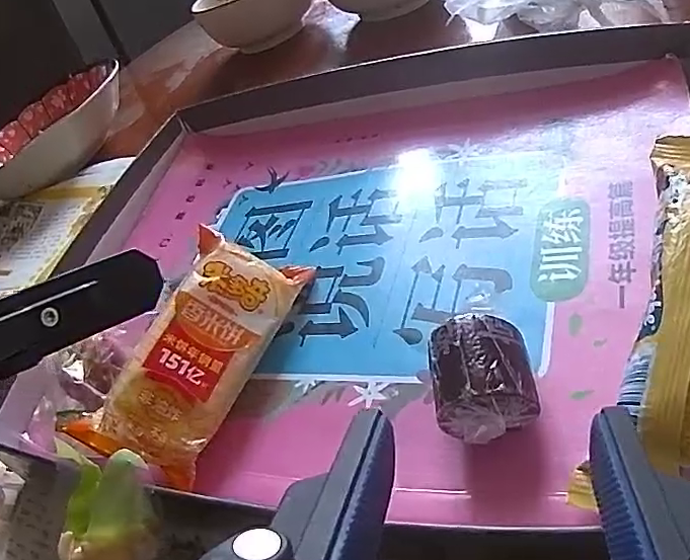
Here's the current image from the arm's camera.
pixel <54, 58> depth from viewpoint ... 904 mm.
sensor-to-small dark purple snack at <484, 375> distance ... 156 mm.
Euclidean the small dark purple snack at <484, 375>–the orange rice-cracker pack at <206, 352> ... 98 mm.
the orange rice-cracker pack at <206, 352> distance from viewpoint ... 208 mm.
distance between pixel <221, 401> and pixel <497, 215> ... 123 mm.
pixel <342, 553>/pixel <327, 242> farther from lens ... Pixel <327, 242>.
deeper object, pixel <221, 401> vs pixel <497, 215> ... Pixel <497, 215>.
